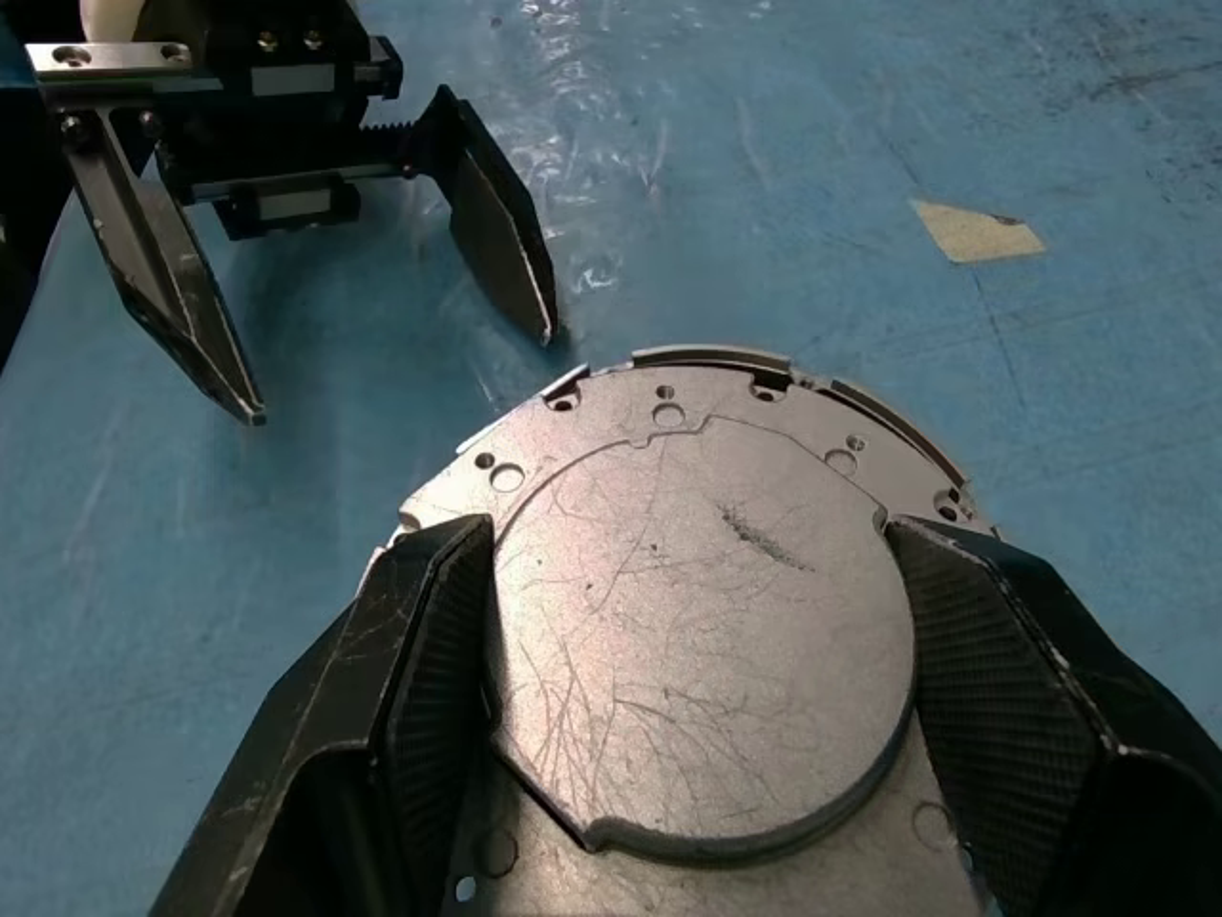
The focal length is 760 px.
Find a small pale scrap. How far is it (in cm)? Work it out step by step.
Pixel: (969, 237)
Opposite edges: (929, 230), (1044, 251)
Size in pixels = sqrt((1044 - 929)^2 + (251 - 230)^2) = 117 px
True size: about 2.8 cm
Depth = focal length * true size / size in pixels = 760 * 2.8 / 117 = 18.2 cm
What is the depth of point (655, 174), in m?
0.226
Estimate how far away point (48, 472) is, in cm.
18.7
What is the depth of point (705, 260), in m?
0.201
